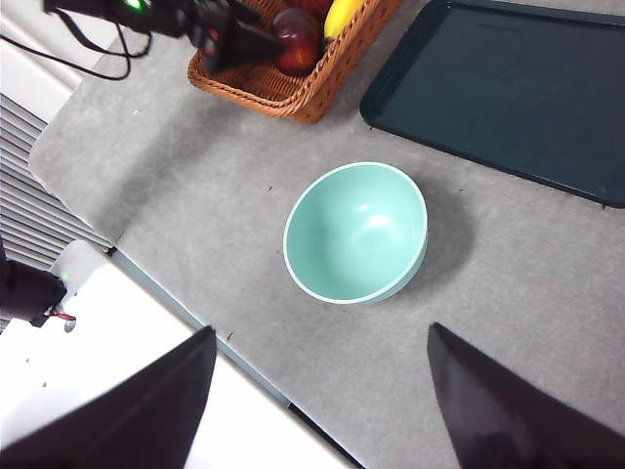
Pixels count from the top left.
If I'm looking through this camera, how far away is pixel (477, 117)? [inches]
15.5 in
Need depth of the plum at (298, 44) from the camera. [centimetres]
45.7 cm
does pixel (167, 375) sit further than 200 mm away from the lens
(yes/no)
no
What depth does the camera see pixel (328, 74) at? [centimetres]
42.1 cm
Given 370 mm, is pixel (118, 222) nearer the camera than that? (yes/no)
no
